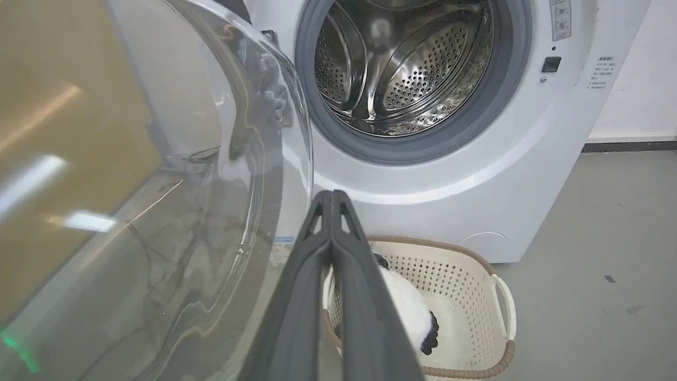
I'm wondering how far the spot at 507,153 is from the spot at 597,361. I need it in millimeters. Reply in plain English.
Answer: The distance is about 439 mm.
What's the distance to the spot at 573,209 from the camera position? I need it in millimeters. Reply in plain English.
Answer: 803 mm, roughly.
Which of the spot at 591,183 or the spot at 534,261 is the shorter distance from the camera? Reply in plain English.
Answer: The spot at 534,261 is nearer the lens.
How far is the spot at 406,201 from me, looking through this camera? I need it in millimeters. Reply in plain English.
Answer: Roughly 531 mm.
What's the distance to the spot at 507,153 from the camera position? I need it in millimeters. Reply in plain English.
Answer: Roughly 470 mm.
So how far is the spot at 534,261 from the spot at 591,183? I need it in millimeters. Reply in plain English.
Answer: approx 468 mm
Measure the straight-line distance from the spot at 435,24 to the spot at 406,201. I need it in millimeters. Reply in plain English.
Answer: approx 451 mm
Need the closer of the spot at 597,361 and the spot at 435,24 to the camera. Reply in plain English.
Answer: The spot at 597,361, it seems.
